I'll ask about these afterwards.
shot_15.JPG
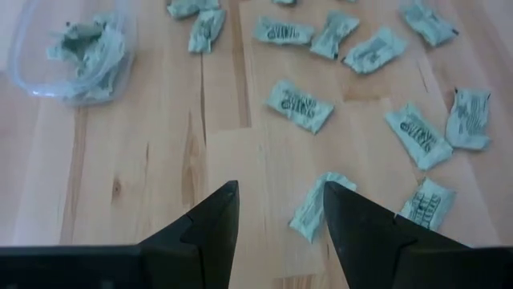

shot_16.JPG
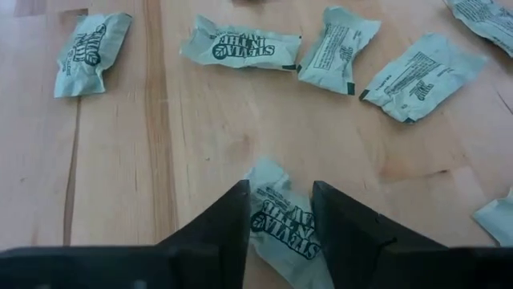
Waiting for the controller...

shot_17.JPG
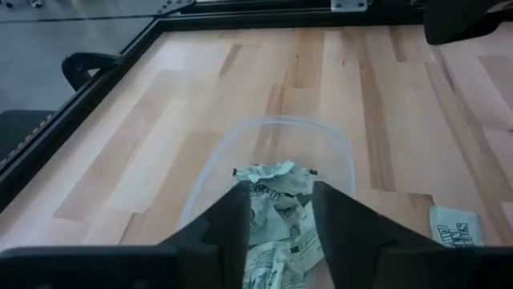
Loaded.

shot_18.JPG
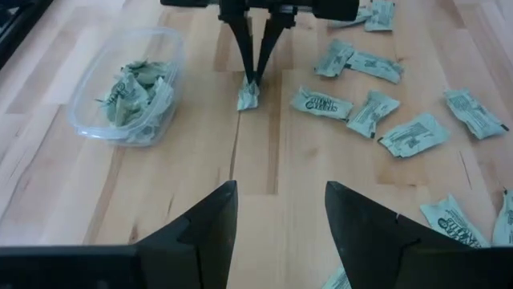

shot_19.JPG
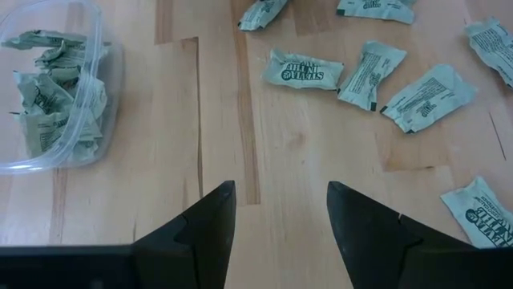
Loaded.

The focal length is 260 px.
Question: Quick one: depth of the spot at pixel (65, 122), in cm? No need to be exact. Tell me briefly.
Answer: Close to 20 cm.

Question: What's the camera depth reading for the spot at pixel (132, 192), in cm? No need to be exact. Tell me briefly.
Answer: The spot at pixel (132, 192) sits about 21 cm away.

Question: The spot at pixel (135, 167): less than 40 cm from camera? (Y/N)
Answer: Y

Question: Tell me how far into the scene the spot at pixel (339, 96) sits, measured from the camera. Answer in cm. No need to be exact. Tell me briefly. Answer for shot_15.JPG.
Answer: Depth: 24 cm.

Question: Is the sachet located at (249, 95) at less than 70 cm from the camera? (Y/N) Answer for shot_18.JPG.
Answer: Y

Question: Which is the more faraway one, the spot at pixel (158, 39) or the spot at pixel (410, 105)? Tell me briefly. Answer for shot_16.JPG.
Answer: The spot at pixel (158, 39) sits farther back.

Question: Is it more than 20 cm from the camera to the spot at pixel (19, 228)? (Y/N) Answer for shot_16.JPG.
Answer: N

